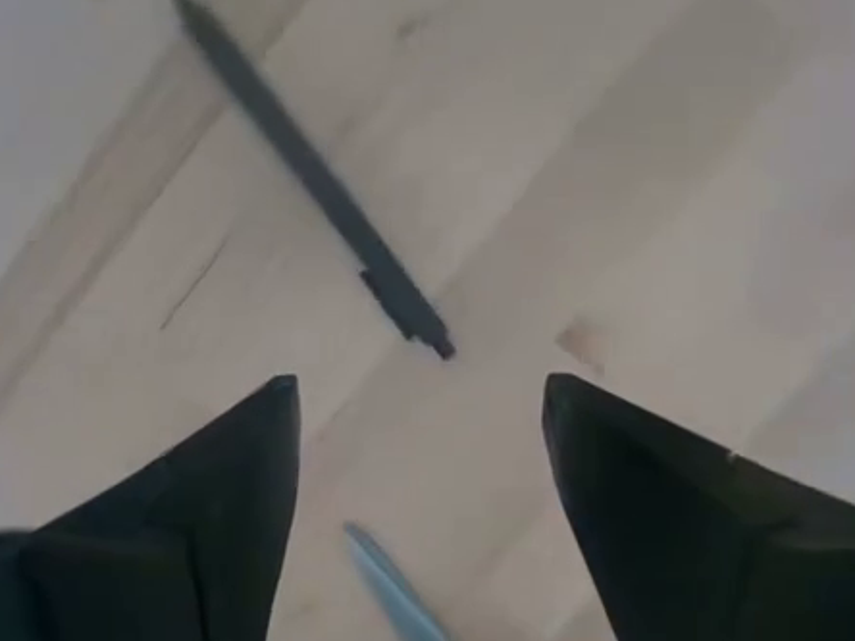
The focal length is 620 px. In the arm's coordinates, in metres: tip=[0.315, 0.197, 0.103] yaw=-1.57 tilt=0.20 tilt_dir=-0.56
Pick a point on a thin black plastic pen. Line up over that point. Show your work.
Thin black plastic pen: pixel (314, 178)
Going straight down, the gripper lands at: (350, 299)
Offset right in the picture ≈ -0.012 m
Offset up in the picture ≈ 0.042 m
Picture right, in the arm's axes = (cos(yaw), sin(yaw)) = (cos(-1.57), sin(-1.57)) = (0.001, -1.000)
Picture up, in the arm's axes = (-sin(yaw), cos(yaw)) = (1.000, 0.001)
Move = offset right × picture right + offset up × picture up = -0.012 × (0.001, -1.000) + 0.042 × (1.000, 0.001) = (0.042, 0.012) m
Goal = tip + move = (0.315, 0.197) + (0.042, 0.012) = (0.357, 0.209) m
Length of the move = √(0.042² + 0.012²) = 0.044 m
Lined up before the move (within 0.02 m)? 0.044 ≥ 0.02, so no
